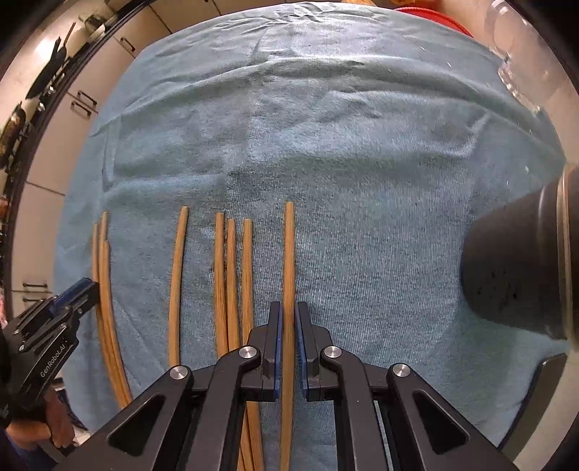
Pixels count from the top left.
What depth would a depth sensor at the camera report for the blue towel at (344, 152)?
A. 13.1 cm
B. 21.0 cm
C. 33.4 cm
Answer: A. 13.1 cm
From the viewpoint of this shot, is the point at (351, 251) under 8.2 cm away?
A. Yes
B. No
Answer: B. No
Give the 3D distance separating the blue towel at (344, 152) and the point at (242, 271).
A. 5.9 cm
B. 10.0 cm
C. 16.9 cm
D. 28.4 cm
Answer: B. 10.0 cm
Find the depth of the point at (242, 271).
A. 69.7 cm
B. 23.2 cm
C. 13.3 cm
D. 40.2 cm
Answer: C. 13.3 cm
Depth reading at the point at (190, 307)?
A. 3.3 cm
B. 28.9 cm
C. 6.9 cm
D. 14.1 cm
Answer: D. 14.1 cm
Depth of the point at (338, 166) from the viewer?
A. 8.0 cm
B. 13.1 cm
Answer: B. 13.1 cm
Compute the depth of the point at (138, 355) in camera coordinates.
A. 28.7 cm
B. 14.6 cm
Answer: B. 14.6 cm
